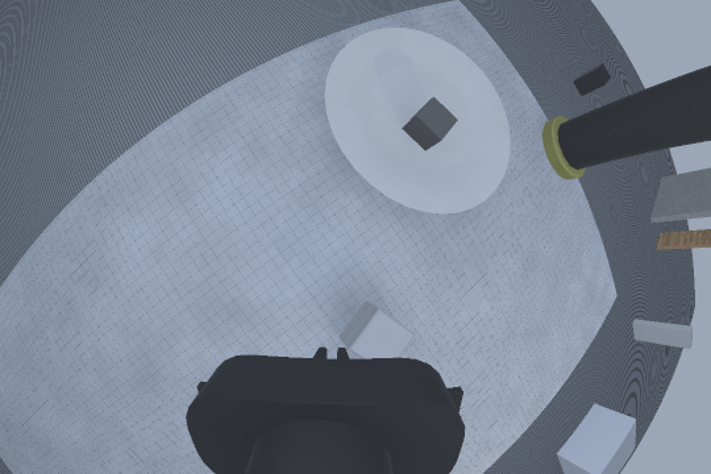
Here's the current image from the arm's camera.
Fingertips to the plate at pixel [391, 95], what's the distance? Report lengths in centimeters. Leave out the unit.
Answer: 23.8
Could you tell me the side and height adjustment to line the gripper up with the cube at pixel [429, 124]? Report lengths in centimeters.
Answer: 8.1 right, then 15.9 up
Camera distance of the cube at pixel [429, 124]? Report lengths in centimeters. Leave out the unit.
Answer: 24.0
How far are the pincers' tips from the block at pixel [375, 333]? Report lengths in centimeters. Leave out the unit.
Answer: 5.2
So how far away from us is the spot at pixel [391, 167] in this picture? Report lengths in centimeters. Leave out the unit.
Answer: 25.5
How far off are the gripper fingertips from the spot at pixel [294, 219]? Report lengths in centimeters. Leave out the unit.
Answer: 11.8
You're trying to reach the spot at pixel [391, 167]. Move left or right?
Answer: right
